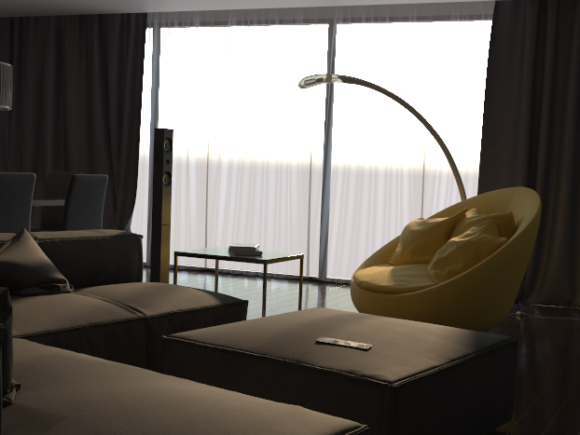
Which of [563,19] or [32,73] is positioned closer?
[563,19]

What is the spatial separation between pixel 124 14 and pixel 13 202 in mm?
3650

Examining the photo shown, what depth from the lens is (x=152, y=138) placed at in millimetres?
8449

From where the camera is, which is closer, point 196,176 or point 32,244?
point 32,244

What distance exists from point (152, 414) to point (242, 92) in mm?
6267

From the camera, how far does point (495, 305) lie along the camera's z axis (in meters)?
4.75

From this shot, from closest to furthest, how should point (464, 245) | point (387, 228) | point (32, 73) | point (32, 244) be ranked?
point (32, 244), point (464, 245), point (387, 228), point (32, 73)

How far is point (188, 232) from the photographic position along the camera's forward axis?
829 centimetres

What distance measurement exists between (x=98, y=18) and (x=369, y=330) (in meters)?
6.19

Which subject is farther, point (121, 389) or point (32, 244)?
point (32, 244)

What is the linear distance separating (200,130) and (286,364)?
5.61 meters

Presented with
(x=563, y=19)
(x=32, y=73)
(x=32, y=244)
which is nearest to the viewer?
(x=32, y=244)

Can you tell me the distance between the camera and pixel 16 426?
201 centimetres

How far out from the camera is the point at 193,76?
822 centimetres

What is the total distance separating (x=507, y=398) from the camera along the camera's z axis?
3.33m

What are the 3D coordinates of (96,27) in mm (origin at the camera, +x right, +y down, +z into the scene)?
(-1942, -1916, 8372)

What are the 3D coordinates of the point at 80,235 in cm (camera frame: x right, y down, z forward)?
(-110, 9, 437)

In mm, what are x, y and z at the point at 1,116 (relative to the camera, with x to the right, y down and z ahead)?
(-3113, -1089, 9025)

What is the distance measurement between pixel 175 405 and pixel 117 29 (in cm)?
673

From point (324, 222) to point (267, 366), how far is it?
490 cm

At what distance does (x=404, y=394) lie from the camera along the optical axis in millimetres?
2645

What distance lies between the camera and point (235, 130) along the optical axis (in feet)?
26.5

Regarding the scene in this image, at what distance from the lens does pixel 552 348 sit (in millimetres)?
5071
